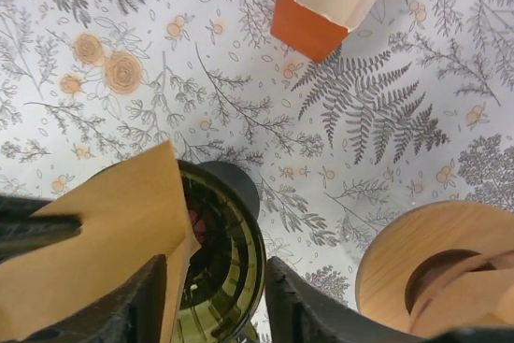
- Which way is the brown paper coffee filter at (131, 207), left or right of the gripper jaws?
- left
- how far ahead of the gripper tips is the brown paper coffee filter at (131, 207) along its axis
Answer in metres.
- ~0.01 metres
